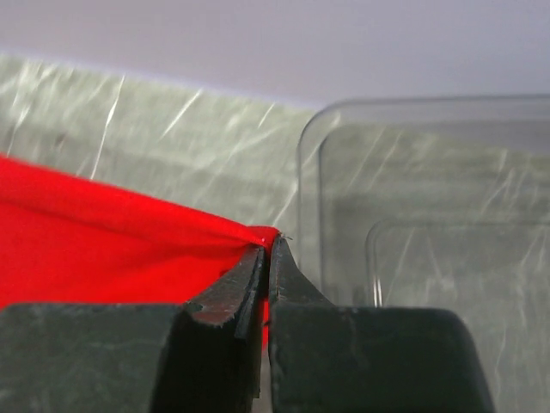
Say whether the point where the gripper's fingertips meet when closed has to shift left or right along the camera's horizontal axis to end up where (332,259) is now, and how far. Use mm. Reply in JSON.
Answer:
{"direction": "right", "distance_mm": 49}

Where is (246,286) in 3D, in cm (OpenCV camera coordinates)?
(-1.0, 2.2, 9.1)

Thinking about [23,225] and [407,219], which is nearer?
[23,225]

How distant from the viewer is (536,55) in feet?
1.16

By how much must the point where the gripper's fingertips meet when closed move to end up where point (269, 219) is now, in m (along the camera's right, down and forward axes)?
(-0.006, -0.005, 0.160)

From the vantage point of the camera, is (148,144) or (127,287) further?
(148,144)

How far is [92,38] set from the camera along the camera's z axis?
0.39 m

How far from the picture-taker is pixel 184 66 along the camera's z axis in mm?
369

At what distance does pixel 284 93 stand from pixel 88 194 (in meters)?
0.21

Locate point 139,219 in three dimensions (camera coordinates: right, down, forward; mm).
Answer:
(-95, 10, 226)

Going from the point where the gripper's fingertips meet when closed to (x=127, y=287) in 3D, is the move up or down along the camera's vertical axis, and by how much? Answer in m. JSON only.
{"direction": "down", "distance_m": 0.039}

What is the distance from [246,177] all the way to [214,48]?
161 millimetres

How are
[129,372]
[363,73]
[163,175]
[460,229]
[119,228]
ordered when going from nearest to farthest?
[129,372] → [119,228] → [460,229] → [163,175] → [363,73]

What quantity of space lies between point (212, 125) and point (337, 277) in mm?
195

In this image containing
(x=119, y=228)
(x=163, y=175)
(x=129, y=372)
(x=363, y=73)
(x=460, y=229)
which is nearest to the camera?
(x=129, y=372)

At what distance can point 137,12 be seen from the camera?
0.39 metres

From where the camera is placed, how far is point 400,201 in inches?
12.13

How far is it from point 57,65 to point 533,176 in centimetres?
51.4

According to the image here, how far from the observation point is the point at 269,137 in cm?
33.8

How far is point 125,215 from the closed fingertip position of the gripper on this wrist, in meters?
0.13

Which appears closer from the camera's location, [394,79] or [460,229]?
[460,229]

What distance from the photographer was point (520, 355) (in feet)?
0.86

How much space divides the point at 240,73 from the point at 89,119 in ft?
0.55

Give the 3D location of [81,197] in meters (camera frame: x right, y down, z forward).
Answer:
(-0.135, -0.005, 0.227)

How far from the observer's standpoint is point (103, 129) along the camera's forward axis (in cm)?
35.2

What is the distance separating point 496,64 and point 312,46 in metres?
0.20

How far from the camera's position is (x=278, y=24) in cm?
38.1
